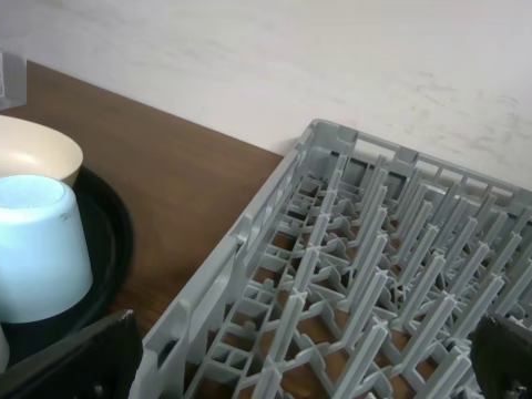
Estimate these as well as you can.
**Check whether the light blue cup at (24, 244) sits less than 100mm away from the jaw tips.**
No.

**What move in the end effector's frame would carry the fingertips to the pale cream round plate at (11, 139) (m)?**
0.323m left; 0.030m down; 0.304m forward.

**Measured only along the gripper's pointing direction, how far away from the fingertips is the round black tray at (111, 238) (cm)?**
22.3cm.

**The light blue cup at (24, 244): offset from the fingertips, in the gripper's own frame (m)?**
0.181m left; 0.050m down; 0.121m forward.

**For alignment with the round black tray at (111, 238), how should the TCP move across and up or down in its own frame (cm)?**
19.0cm left; 10.7cm down.

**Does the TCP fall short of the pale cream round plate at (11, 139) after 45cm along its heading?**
No.

